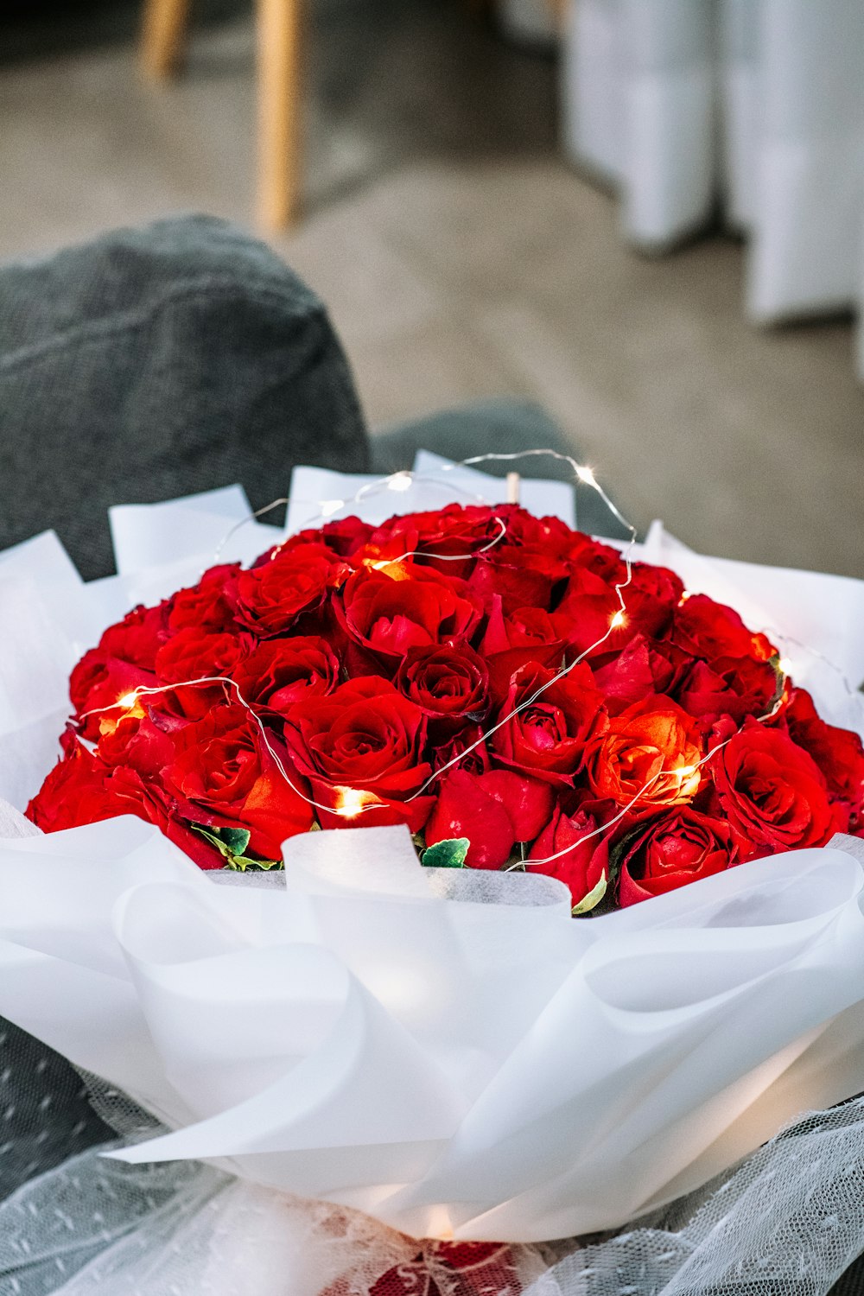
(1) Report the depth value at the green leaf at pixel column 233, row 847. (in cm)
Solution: The camera is 92.7 centimetres from the green leaf at pixel column 233, row 847.
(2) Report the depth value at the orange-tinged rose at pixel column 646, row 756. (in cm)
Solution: The camera is 92.9 centimetres from the orange-tinged rose at pixel column 646, row 756.
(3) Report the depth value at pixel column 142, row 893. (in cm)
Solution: The camera is 86.3 centimetres from pixel column 142, row 893.
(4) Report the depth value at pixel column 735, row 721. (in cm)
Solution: The camera is 98.5 centimetres from pixel column 735, row 721.
